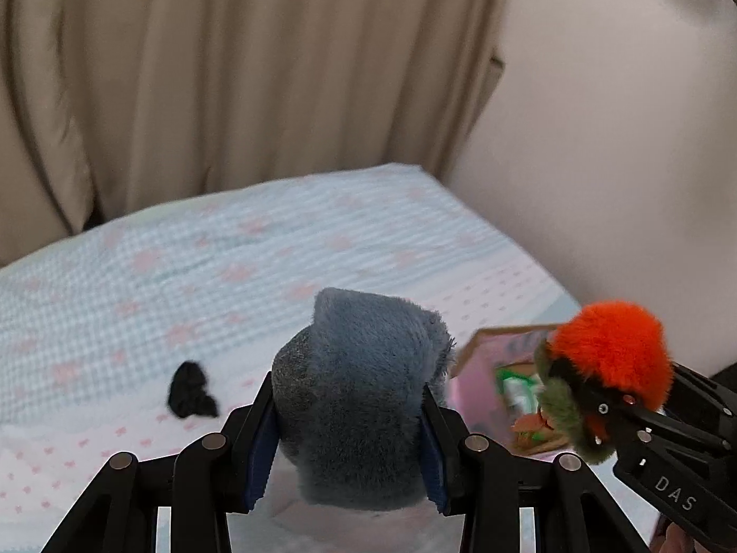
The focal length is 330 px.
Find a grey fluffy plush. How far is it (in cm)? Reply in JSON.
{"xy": [357, 398], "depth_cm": 9.6}
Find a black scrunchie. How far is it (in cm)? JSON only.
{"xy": [191, 398], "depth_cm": 34.8}
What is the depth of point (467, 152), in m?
0.91
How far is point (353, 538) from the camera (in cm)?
29.5
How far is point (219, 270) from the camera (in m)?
0.49
